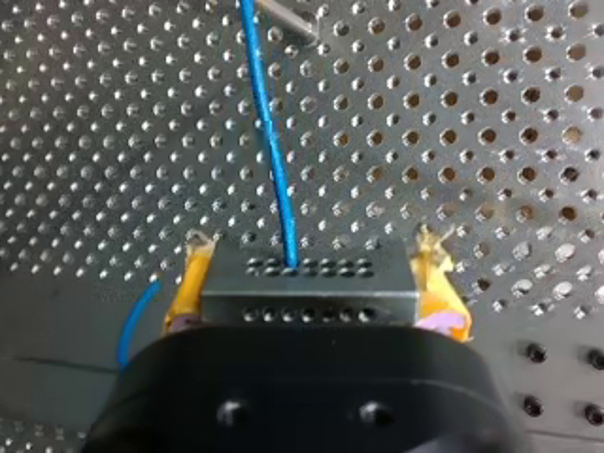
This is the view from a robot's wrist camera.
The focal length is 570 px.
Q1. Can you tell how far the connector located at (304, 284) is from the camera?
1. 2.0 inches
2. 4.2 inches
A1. 2.

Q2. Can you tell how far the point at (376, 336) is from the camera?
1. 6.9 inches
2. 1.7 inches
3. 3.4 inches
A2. 3.

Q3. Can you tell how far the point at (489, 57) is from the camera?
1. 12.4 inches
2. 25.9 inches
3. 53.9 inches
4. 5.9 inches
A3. 1.

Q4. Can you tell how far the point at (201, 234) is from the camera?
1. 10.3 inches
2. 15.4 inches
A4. 2.

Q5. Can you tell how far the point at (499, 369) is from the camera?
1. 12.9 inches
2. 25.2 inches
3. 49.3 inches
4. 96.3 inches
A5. 1.

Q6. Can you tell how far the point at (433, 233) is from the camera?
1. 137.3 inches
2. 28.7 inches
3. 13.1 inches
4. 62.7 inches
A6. 3.

